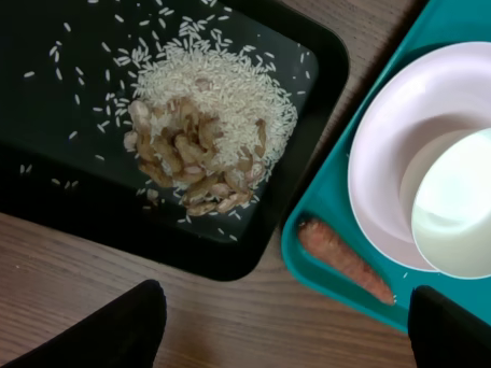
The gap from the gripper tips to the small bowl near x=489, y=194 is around 26.4 cm.
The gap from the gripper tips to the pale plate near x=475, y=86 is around 25.0 cm.
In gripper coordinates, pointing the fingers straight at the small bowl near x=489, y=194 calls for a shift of 17.1 cm right and 7.2 cm down.
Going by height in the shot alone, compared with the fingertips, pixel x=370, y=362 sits lower.
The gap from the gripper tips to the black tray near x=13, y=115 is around 24.3 cm.
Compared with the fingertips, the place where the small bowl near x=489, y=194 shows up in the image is higher.
